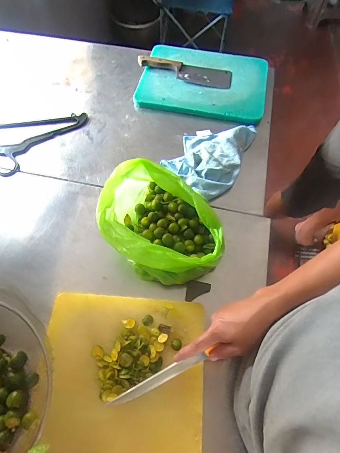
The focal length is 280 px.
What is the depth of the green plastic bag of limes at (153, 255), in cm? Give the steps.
Opposite edges: (113, 170), (210, 272)
Physical size across the view ≈ 30.0 cm
Size in the image = sqrt((210 - 113)^2 + (272 - 170)^2) = 141 px
Depth = focal length * physical size / size in the image = 280 * 30.0 / 141 = 59.6 cm
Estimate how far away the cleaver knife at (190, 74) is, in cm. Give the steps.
Opposite edges: (138, 63), (231, 81)
Physical size across the view ≈ 30.9 cm
Size in the image = sqrt((231 - 138)^2 + (81 - 63)^2) = 95 px
Depth = focal length * physical size / size in the image = 280 * 30.9 / 95 = 91.1 cm
